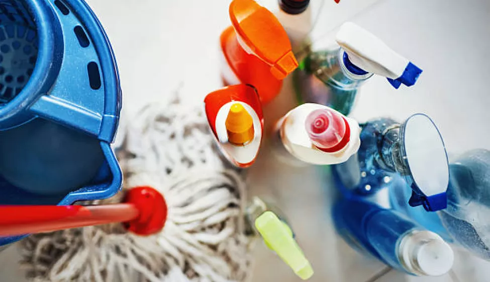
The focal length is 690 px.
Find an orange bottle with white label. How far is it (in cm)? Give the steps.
Pixel: (236, 122)
Opposite edges: (229, 86), (245, 166)
Apparent size = √((245 − 229)² + (166 − 86)²) = 82 px
True size ≈ 8.7 cm
Distance from the camera = focal length × true size / apparent size = 690 × 8.7 / 82 = 73.2 cm
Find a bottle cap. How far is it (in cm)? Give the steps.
Pixel: (374, 56)
Opposite edges: (337, 34), (415, 80)
Apparent size = √((415 − 337)² + (80 − 34)²) = 91 px
True size ≈ 8.8 cm
Distance from the camera = focal length × true size / apparent size = 690 × 8.8 / 91 = 66.7 cm
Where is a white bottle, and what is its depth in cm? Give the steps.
Pixel: (315, 136)
Opposite edges: (272, 137), (359, 136)
Apparent size = √((359 − 272)² + (137 − 136)²) = 87 px
True size ≈ 9.0 cm
Distance from the camera = focal length × true size / apparent size = 690 × 9.0 / 87 = 71.4 cm
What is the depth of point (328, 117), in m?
0.694
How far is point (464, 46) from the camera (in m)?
0.890
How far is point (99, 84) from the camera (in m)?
0.683
